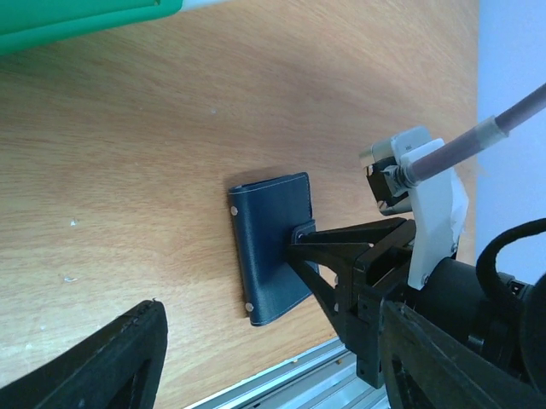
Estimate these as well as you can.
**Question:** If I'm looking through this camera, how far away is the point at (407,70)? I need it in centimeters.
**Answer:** 44.7 cm

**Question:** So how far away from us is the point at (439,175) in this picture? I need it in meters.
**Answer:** 0.170 m

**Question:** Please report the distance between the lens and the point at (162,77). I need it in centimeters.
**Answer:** 20.6 cm

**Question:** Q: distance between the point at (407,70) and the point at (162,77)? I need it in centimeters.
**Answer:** 36.2 cm

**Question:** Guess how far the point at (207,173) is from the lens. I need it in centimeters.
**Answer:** 23.0 cm

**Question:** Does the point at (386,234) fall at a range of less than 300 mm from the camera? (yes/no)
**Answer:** yes

